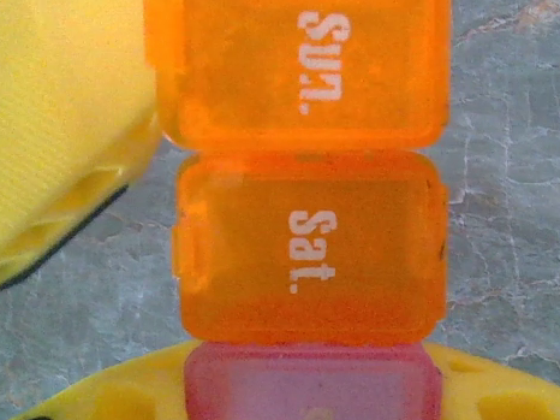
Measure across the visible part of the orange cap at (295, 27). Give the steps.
Actual size ≈ 4.2 cm
Opposite edges: (146, 27), (450, 27)
Size in the image = 450 - 146 = 304 px
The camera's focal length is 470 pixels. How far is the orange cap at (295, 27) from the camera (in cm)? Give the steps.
Depth = focal length · actual size / size in the image = 470 · 4.2 / 304 = 6.5 cm
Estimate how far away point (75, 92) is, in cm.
6.2
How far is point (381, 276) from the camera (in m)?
0.07
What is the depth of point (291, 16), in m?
0.07
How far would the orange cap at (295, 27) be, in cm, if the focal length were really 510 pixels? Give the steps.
Depth = focal length · actual size / size in the image = 510 · 4.2 / 304 = 7.0 cm
